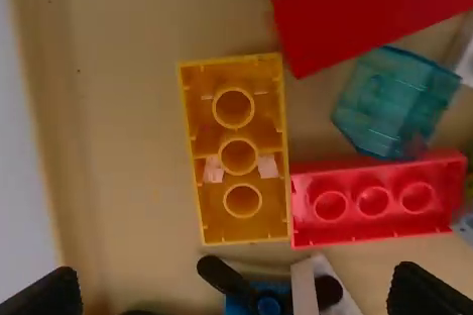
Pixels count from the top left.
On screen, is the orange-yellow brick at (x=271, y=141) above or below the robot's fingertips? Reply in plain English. In the photo, the orange-yellow brick at (x=271, y=141) is above the robot's fingertips.
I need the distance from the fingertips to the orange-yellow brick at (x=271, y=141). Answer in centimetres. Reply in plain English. 5.5 cm, roughly.
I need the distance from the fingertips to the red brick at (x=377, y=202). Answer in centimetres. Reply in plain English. 8.1 cm, roughly.
